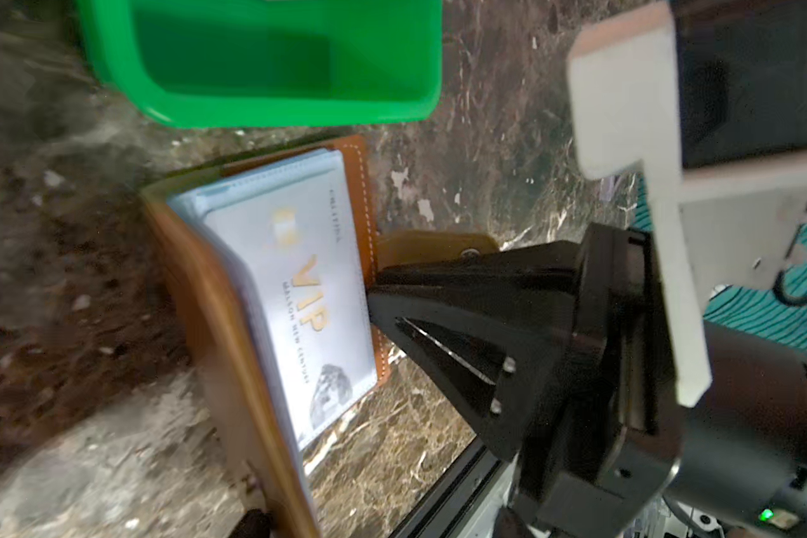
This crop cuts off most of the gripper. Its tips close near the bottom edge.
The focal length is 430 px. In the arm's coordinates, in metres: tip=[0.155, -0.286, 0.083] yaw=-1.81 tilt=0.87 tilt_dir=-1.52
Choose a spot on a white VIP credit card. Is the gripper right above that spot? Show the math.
White VIP credit card: pixel (308, 308)
Spot straight below the gripper: (207, 417)
Error right in the image ≈ 0.035 m
Error up in the image ≈ 0.029 m
Image right, in the arm's axes = (cos(yaw), sin(yaw)) = (cos(-1.81), sin(-1.81)) = (-0.237, -0.972)
Image up, in the arm's axes = (-sin(yaw), cos(yaw)) = (0.972, -0.237)
Move = error right · image right + error up · image up = 0.035 · (-0.237, -0.972) + 0.029 · (0.972, -0.237) = (0.020, -0.041) m
Target = tip + move = (0.155, -0.286) + (0.020, -0.041) = (0.175, -0.327) m
Distance to move = √(0.020² + (-0.041)²) = 0.046 m
Lined up (within 0.02 m)? 0.046 ≥ 0.02, so no
